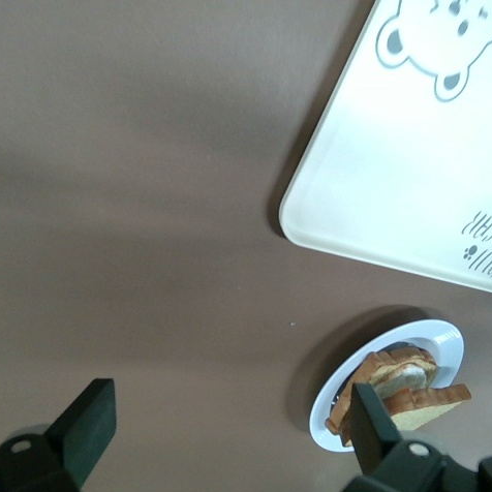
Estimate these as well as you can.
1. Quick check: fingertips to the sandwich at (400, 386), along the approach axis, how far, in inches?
approximately 11.4 in
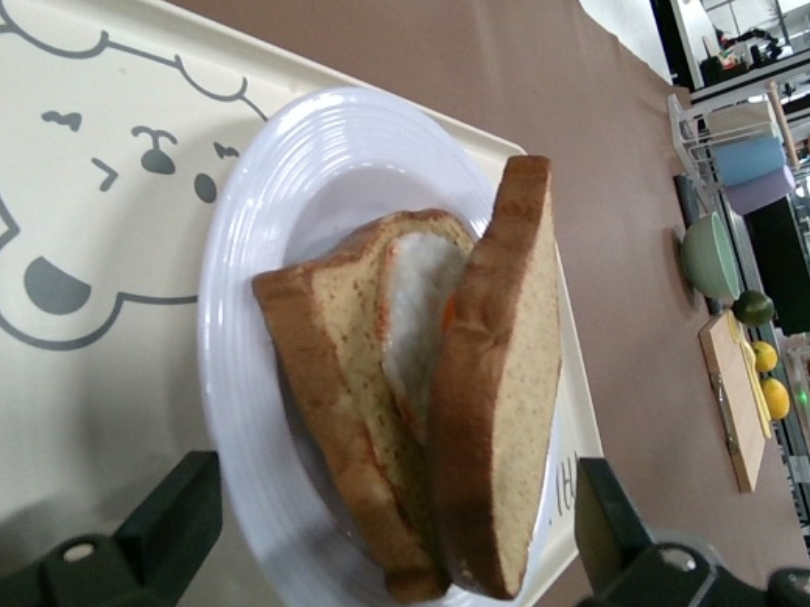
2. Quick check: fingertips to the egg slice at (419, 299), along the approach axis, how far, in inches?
approximately 2.1 in
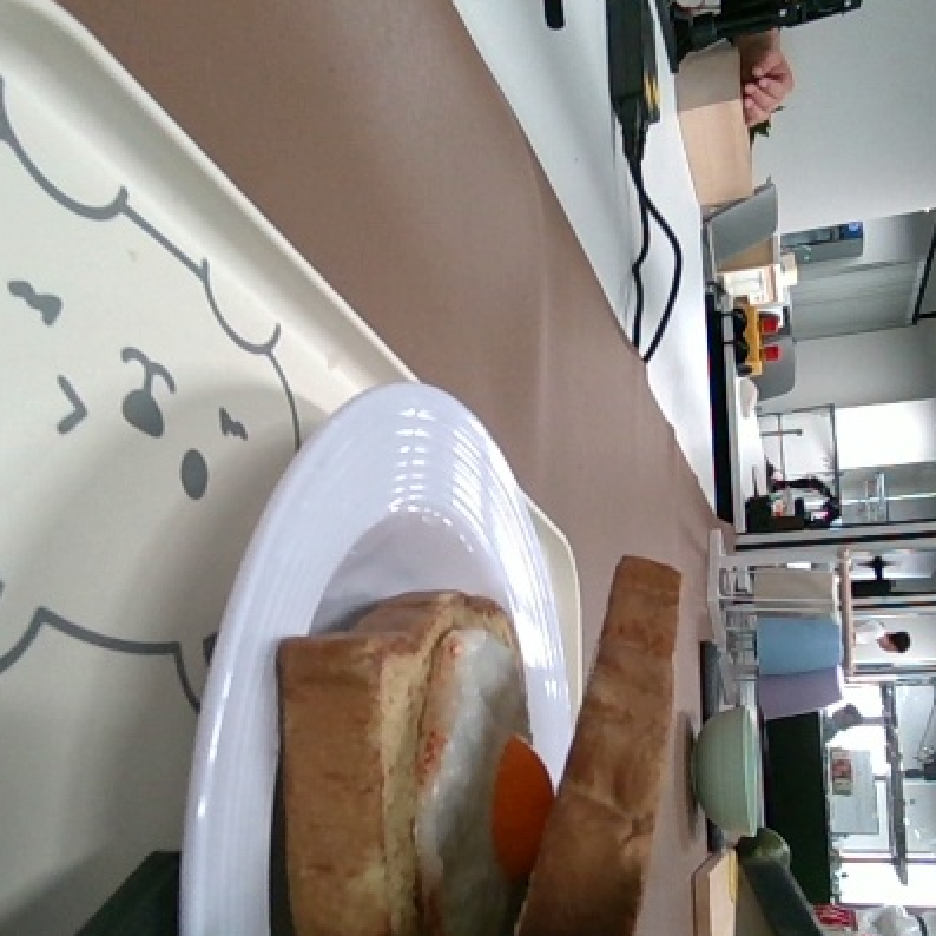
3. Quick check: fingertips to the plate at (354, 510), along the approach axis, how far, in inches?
approximately 1.0 in
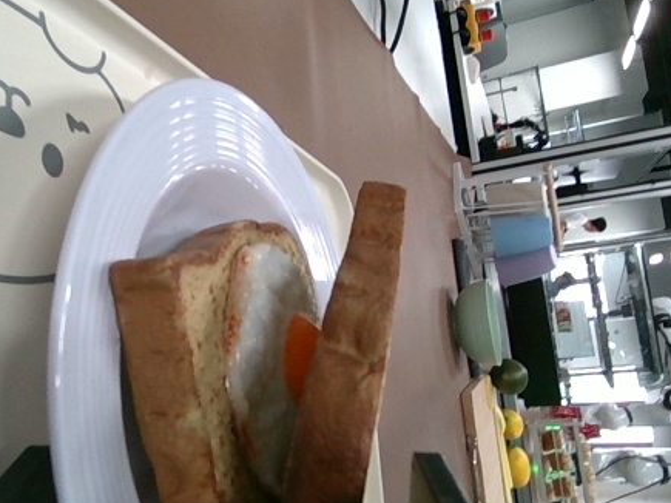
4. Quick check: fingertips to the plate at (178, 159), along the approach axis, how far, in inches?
approximately 1.1 in
